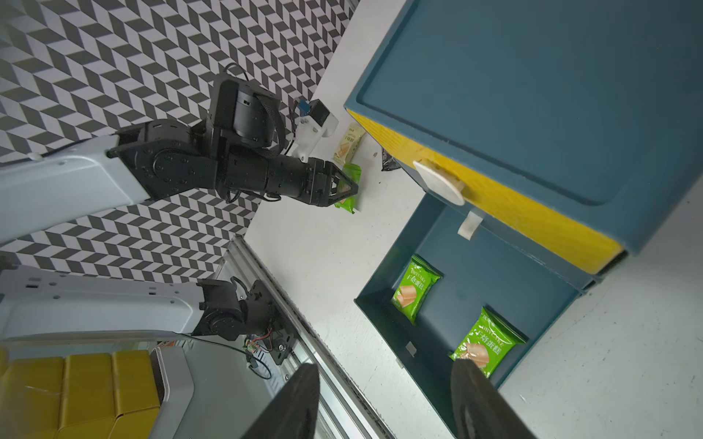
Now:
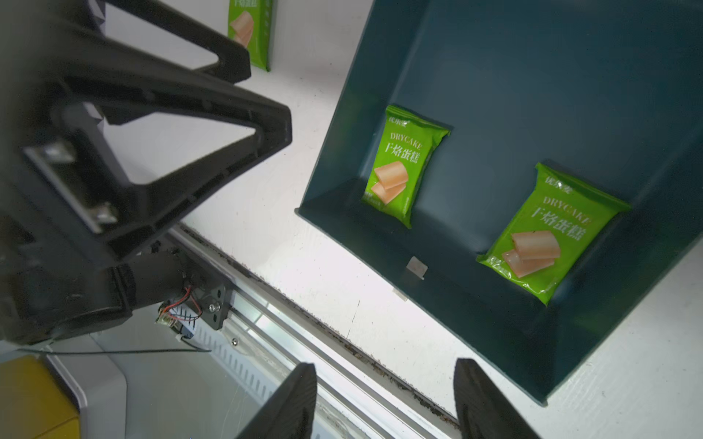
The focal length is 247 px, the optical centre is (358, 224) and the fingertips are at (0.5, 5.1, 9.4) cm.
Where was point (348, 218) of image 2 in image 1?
[380, 310]
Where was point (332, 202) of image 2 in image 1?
[373, 299]
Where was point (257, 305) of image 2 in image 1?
[308, 351]
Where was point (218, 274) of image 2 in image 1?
[291, 325]
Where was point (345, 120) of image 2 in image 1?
[391, 256]
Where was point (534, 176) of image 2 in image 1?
[480, 312]
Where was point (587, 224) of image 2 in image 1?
[502, 346]
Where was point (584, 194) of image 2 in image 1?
[500, 329]
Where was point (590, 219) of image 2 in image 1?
[503, 344]
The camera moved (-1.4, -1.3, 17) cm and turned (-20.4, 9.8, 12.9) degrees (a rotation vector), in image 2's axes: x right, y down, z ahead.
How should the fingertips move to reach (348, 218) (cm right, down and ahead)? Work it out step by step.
In image 1: (380, 310)
Lens distortion: small
Without the rotation = (380, 310) rotated by (20.4, -9.8, -12.9) degrees = (345, 217)
Disparity in x = 345 - 348 = -3 px, too small to triangulate
Estimated depth: about 20.4 cm
Right of the camera = (x - centre x) * depth / focal length = (348 - 358) * 20.4 / 247 = -0.8 cm
Down from the camera = (y - centre y) * depth / focal length = (218 - 224) * 20.4 / 247 = -0.5 cm
From the fingertips = (right, down, depth) - fingertips = (-0.8, -0.5, 20.4) - (0.5, 5.1, 9.4) = (-1.3, -5.6, 11.0) cm
Would closing now pinch that exact spot? no
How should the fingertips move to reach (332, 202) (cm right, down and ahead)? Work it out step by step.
In image 1: (373, 299)
Lens distortion: small
Without the rotation = (373, 299) rotated by (20.4, -9.8, -12.9) degrees = (337, 209)
Disparity in y = 209 - 202 = 7 px, too small to triangulate
Estimated depth: about 20.3 cm
Right of the camera = (x - centre x) * depth / focal length = (332 - 358) * 20.3 / 247 = -2.1 cm
Down from the camera = (y - centre y) * depth / focal length = (202 - 224) * 20.3 / 247 = -1.8 cm
From the fingertips = (right, down, depth) - fingertips = (-2.1, -1.8, 20.3) - (0.5, 5.1, 9.4) = (-2.6, -6.9, 10.9) cm
Would closing now pinch that exact spot? no
